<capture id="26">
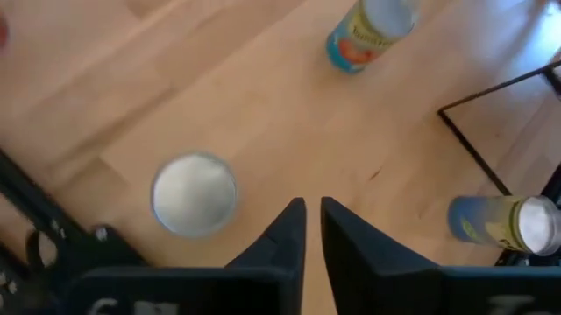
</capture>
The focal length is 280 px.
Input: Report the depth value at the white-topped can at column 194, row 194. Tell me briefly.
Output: 8.9 in.
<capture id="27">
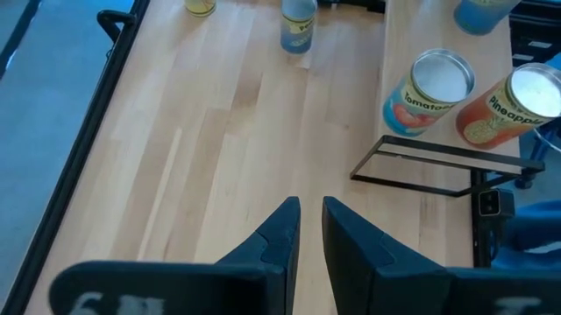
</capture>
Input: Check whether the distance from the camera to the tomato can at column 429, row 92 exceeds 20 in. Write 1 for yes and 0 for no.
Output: 0
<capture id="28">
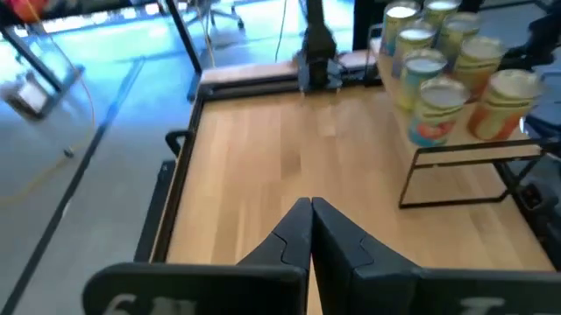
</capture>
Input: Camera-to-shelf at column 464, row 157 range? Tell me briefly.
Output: Roughly 17.8 in.
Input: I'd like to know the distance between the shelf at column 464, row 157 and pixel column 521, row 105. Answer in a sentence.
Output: The distance is about 4.1 in.
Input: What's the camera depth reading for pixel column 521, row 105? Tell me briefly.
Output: Estimated at 16.2 in.
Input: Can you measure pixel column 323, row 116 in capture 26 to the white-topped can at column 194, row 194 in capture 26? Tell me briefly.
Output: Roughly 8.2 in in a straight line.
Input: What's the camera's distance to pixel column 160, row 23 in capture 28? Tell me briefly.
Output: Somewhere near 131.8 in.
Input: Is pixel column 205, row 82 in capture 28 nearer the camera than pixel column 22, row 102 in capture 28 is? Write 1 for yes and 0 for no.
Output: 1
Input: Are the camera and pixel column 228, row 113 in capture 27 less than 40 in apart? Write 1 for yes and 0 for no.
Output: 1
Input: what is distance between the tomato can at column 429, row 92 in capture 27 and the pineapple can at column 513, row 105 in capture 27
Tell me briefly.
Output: Roughly 3.7 in in a straight line.
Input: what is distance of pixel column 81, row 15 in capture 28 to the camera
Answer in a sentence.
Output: Pixel column 81, row 15 in capture 28 sits about 71.3 in away.
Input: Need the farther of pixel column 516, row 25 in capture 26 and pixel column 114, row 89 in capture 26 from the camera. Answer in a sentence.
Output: The more distant is pixel column 516, row 25 in capture 26.
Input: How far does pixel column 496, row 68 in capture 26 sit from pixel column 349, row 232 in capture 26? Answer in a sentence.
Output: That's roughly 21.8 in.
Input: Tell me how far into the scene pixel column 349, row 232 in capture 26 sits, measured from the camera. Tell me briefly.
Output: Maybe 2.9 in.
